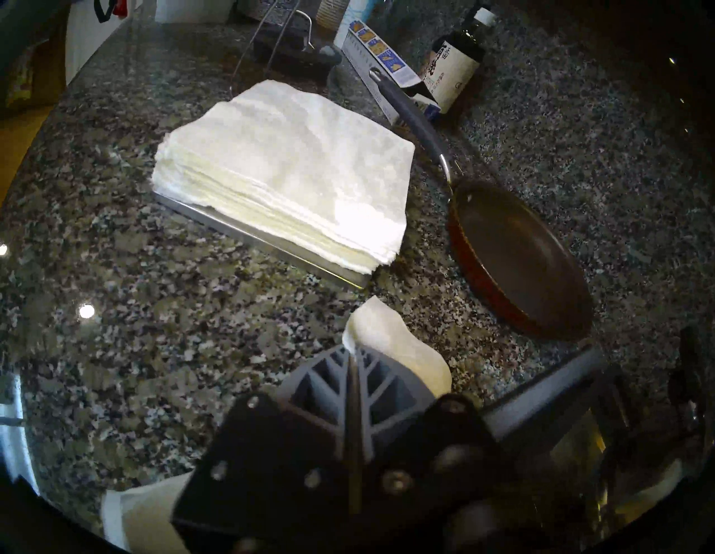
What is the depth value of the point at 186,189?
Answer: 167 millimeters
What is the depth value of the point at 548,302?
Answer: 280 millimeters
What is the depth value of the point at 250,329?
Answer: 160 millimeters
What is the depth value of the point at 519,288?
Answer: 278 millimeters
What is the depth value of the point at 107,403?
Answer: 109 millimeters
